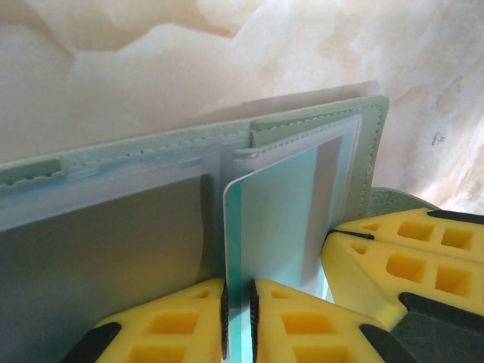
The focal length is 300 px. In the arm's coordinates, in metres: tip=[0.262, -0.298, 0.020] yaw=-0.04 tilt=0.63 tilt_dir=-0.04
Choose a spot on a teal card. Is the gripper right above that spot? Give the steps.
Teal card: at (276, 219)
Spot straight below the gripper: (239, 292)
Offset right in the picture: about 0.013 m
Offset up in the picture: about 0.023 m
Picture right, in the arm's axes = (cos(yaw), sin(yaw)) = (cos(-0.04), sin(-0.04)) = (0.999, -0.040)
Picture up, in the arm's axes = (-sin(yaw), cos(yaw)) = (0.040, 0.999)
Move = offset right * picture right + offset up * picture up = 0.013 * (0.999, -0.040) + 0.023 * (0.040, 0.999) = (0.014, 0.022) m
Goal = tip + move = (0.262, -0.298) + (0.014, 0.022) = (0.276, -0.276) m
Length of the move = sqrt(0.014^2 + 0.022^2) = 0.026 m
Lined up (within 0.02 m)? 0.026 >= 0.02, so no
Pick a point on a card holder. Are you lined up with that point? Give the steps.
Card holder: at (152, 151)
Spot straight below the gripper: (239, 292)
Offset right in the picture: about -0.020 m
Offset up in the picture: about 0.049 m
Picture right, in the arm's axes = (cos(yaw), sin(yaw)) = (cos(-0.04), sin(-0.04)) = (0.999, -0.040)
Picture up, in the arm's axes = (-sin(yaw), cos(yaw)) = (0.040, 0.999)
Move = offset right * picture right + offset up * picture up = -0.020 * (0.999, -0.040) + 0.049 * (0.040, 0.999) = (-0.018, 0.050) m
Goal = tip + move = (0.262, -0.298) + (-0.018, 0.050) = (0.244, -0.248) m
Length of the move = sqrt((-0.018)^2 + 0.050^2) = 0.053 m
Lined up (within 0.02 m)? 0.053 >= 0.02, so no
